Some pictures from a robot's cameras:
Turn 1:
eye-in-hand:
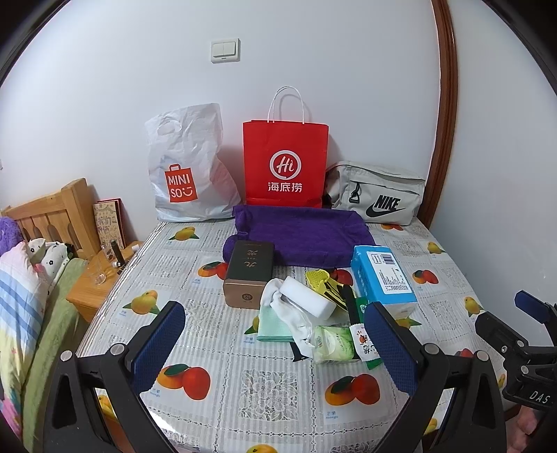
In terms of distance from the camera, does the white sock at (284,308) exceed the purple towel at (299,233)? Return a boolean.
false

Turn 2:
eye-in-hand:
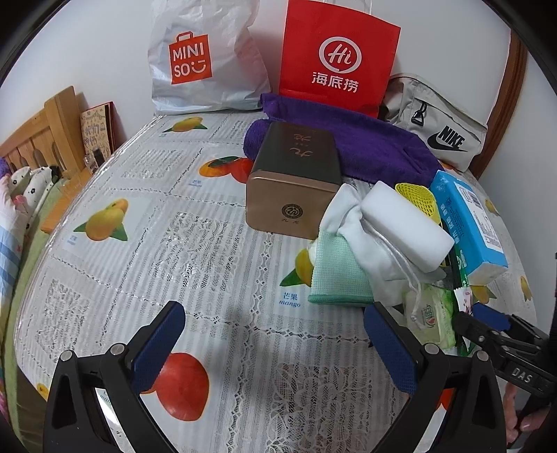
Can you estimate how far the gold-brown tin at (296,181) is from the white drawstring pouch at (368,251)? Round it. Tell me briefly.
They're about 3 inches apart.

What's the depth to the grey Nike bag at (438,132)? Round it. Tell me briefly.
I'd say 14 inches.

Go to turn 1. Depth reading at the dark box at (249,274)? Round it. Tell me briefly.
14 inches from the camera.

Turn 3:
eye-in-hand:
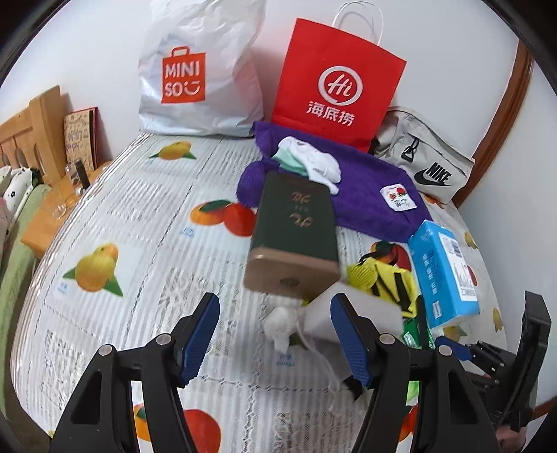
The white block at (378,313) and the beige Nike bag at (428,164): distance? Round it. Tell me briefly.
Around 18 inches.

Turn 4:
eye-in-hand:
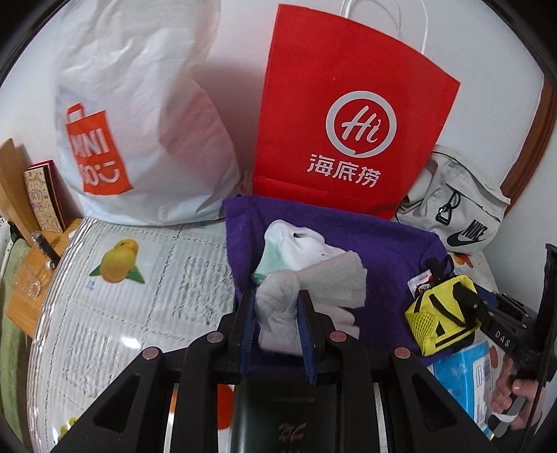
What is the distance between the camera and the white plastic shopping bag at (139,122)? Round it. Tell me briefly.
Estimated at 5 inches.

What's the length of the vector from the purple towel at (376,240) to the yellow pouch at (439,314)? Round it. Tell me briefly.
approx 6 inches

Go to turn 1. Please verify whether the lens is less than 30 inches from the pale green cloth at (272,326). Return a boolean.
true

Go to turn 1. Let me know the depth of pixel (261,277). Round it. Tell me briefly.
I'd say 14 inches.

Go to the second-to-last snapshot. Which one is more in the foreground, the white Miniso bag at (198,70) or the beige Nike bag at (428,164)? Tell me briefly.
That's the white Miniso bag.

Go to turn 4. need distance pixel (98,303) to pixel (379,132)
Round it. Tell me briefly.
That's roughly 15 inches.

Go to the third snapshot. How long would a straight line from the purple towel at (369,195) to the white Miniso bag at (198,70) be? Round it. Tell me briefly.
~14 inches

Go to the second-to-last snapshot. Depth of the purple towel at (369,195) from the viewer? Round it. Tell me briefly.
That's 14 inches.

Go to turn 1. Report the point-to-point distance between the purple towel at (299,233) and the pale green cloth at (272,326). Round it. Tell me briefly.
Approximately 12 inches.

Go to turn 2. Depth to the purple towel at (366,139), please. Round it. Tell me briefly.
14 inches from the camera.

